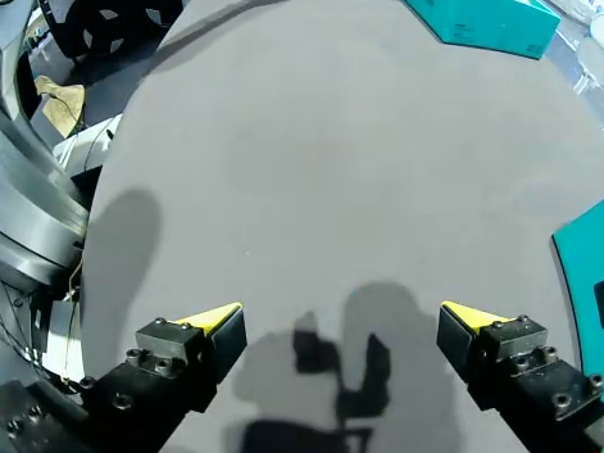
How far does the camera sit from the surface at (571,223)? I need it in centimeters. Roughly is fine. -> 19 centimeters
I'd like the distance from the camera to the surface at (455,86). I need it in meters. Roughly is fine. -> 0.33 meters
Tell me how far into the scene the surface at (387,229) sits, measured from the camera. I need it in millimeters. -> 261 millimeters
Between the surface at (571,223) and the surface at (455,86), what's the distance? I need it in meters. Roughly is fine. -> 0.27 meters
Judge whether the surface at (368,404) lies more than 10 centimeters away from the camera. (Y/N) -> Y
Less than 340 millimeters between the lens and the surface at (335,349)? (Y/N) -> Y
